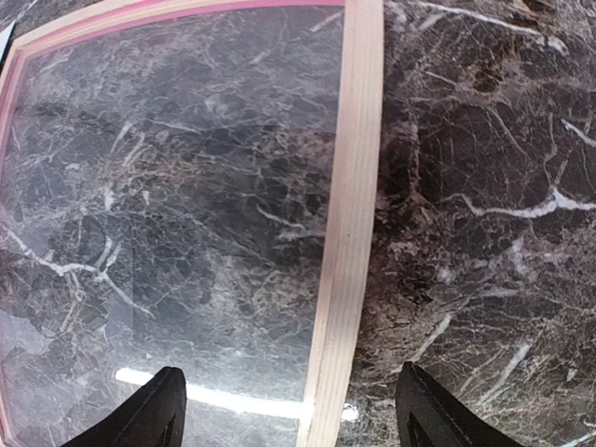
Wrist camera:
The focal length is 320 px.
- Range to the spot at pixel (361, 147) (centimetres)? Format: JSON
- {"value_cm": 15.0}
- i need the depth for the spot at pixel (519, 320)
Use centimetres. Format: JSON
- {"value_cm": 13.2}
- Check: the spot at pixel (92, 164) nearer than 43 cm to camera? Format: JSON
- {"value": true}
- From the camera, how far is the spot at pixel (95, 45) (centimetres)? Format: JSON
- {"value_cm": 19.1}
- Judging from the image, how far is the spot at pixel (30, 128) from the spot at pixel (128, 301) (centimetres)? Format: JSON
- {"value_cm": 18.0}
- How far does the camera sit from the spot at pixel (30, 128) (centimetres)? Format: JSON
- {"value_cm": 20.1}
